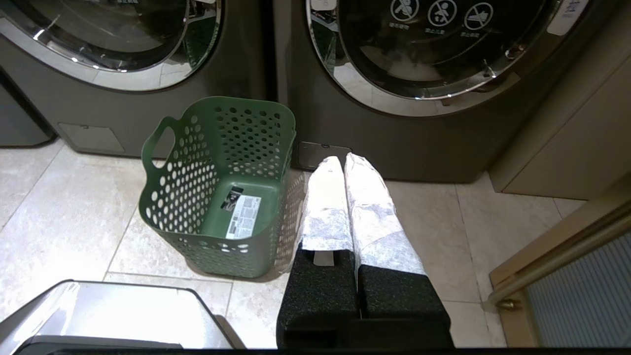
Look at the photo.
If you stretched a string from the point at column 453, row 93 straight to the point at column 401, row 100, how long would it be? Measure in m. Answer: 0.122
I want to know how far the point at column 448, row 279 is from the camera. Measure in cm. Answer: 88.4
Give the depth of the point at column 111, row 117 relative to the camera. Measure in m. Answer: 0.894
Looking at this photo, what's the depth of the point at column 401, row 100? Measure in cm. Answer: 77.3
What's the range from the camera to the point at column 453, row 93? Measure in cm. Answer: 75.2
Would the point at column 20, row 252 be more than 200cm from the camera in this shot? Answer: no
